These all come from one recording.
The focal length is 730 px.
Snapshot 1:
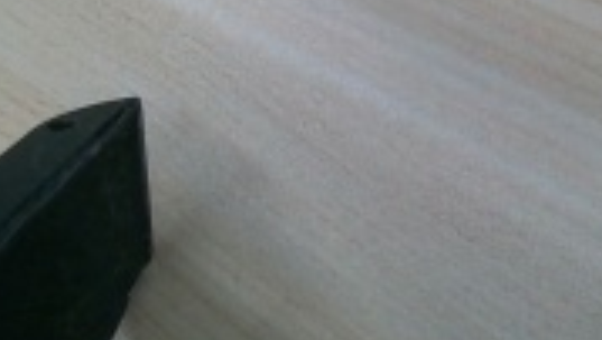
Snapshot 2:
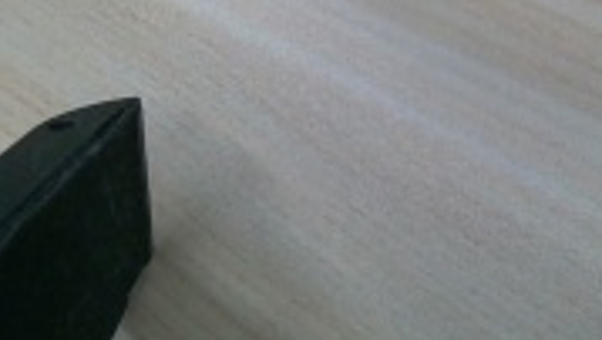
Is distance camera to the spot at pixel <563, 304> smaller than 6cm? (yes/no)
no
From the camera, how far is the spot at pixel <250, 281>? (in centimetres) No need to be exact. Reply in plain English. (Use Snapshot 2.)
10cm, roughly.
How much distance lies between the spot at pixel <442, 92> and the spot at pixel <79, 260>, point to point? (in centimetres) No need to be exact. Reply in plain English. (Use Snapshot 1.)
roughly 6cm
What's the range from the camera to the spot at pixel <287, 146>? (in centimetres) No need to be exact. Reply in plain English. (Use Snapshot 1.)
The camera is 11cm from the spot at pixel <287, 146>.
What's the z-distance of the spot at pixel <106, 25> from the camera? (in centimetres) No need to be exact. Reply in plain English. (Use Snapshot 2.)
Depth: 12cm.
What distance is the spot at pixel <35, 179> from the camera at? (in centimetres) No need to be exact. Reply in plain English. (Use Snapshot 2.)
About 7cm.
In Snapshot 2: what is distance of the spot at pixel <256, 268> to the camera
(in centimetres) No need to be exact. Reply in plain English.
That's 10cm.
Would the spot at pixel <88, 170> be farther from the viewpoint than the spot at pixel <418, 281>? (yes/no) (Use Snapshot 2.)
no
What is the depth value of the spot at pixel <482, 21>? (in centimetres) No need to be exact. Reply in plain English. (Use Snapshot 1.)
Somewhere near 11cm.
